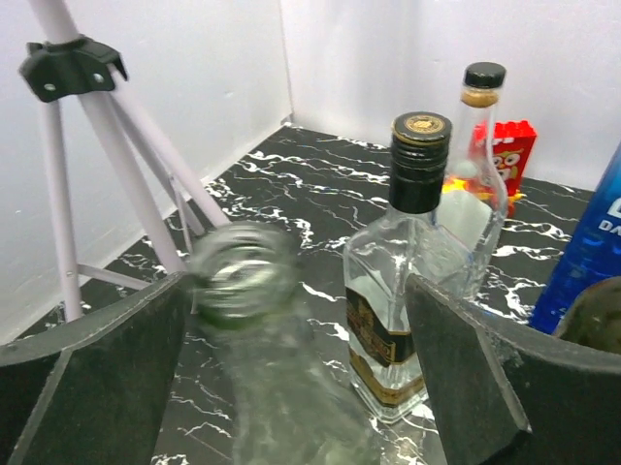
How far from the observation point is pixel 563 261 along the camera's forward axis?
335 millimetres

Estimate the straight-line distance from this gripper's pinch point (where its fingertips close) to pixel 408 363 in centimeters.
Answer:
15.8

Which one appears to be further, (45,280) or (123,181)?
(45,280)

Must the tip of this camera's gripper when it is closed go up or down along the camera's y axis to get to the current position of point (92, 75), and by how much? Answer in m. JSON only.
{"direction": "up", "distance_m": 0.123}

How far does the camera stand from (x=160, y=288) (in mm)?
122

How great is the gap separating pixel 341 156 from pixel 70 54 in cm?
49.6

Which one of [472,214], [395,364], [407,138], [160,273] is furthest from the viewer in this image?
[160,273]

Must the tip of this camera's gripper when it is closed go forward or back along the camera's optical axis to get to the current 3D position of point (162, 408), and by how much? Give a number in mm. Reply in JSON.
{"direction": "back", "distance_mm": 27}

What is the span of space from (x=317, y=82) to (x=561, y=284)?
1.832 feet

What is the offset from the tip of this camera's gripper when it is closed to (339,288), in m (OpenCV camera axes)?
(0.046, 0.046, 0.317)

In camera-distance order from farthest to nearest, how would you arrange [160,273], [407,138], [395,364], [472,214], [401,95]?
1. [401,95]
2. [160,273]
3. [472,214]
4. [395,364]
5. [407,138]

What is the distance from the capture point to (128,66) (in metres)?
0.494

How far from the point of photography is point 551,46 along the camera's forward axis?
0.489 meters

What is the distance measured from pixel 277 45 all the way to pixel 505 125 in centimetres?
44.5

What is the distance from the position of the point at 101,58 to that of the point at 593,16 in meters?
0.543

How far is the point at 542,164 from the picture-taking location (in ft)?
1.903

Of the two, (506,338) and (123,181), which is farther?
(123,181)

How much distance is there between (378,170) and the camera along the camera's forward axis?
643mm

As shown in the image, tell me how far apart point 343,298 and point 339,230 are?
0.122 m

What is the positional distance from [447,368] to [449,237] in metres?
0.135

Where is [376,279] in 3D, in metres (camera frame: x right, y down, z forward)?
(0.044, 0.026, 0.226)

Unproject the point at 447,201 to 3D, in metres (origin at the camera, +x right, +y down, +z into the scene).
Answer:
(0.128, -0.030, 0.336)

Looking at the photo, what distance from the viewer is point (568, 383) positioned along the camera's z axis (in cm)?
6.0

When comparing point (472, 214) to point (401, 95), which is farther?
point (401, 95)

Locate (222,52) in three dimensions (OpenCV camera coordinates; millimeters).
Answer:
(-131, -298, 616)

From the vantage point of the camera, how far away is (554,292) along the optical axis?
358 mm

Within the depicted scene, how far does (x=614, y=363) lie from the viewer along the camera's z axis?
0.062 meters
